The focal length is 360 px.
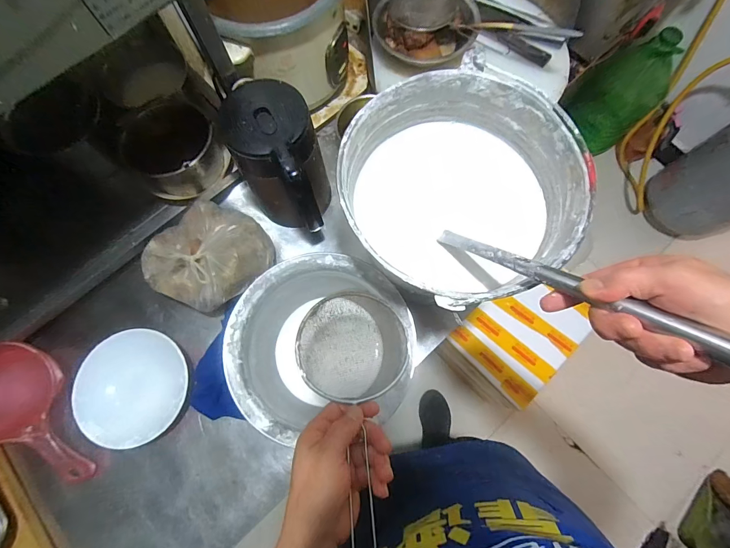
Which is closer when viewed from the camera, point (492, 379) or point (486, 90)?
point (486, 90)

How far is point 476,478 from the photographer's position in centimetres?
47.7

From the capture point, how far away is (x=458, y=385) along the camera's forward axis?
4.274ft

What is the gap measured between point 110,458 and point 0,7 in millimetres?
623

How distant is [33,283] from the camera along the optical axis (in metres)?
0.655

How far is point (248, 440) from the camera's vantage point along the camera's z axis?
0.613 meters

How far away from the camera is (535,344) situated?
1116 mm

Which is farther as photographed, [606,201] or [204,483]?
[606,201]

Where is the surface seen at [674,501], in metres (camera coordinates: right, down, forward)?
(1.051, 0.773, 1.220)

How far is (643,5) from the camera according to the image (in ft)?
2.459

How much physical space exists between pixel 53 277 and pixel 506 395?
113.9 cm

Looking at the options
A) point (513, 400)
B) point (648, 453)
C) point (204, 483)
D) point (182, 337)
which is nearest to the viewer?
point (204, 483)

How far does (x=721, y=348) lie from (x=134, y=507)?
0.780m

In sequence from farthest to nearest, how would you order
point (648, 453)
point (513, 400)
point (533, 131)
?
point (648, 453) > point (513, 400) > point (533, 131)

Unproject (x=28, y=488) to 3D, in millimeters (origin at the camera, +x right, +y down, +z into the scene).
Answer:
(-557, 354, 592)

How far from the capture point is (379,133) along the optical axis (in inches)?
20.55

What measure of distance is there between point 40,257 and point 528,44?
3.453 ft

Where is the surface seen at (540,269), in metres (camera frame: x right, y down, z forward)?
(0.176, -0.004, 0.360)

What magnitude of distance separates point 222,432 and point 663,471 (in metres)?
1.481

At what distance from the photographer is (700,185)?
4.007 ft

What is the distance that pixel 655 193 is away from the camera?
4.636ft

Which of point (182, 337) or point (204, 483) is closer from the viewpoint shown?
point (204, 483)

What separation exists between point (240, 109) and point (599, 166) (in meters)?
1.670
